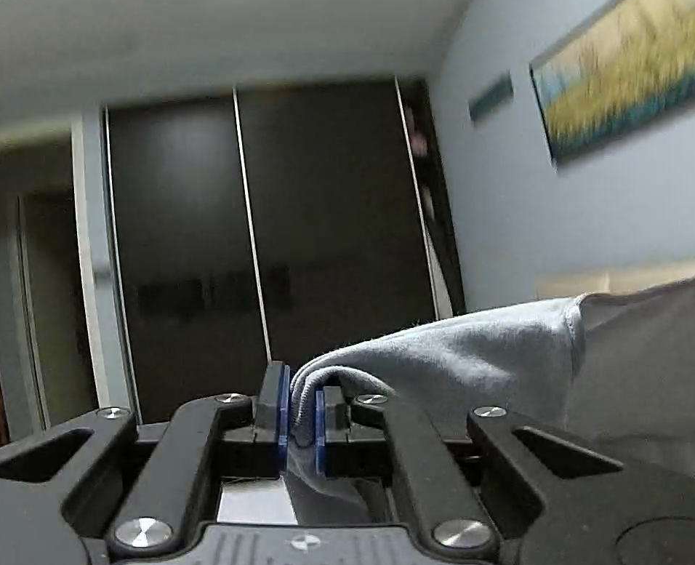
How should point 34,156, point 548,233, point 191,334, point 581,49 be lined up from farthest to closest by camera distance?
point 34,156 > point 191,334 > point 548,233 > point 581,49

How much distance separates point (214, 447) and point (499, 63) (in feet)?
8.034

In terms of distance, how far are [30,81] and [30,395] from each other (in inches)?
84.63

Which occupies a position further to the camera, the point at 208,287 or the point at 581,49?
the point at 208,287

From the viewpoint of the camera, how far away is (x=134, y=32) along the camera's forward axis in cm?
215.9

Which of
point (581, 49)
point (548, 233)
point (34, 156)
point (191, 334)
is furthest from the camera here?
point (34, 156)

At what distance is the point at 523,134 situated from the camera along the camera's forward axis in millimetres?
2159

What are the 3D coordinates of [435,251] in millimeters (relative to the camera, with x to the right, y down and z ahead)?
(479, -166, 2920)

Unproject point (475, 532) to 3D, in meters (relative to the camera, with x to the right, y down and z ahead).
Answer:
(0.017, 0.033, 0.065)

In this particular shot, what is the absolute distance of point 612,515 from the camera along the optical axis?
6.5 centimetres

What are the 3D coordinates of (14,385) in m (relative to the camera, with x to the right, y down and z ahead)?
(-2.303, 0.762, 3.251)

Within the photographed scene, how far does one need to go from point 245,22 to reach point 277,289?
4.263 ft

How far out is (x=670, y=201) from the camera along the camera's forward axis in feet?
4.693

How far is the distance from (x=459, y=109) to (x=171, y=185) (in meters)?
1.525

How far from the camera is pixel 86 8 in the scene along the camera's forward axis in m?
1.881

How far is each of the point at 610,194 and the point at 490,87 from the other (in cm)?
89.7

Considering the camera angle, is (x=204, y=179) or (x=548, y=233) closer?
(x=548, y=233)

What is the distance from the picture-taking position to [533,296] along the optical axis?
2280 millimetres

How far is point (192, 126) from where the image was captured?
263.4 cm

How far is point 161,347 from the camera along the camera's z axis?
2528 millimetres

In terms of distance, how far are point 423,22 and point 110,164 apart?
1756 mm

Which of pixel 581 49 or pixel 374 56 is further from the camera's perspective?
pixel 374 56

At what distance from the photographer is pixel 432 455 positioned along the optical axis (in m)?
0.083
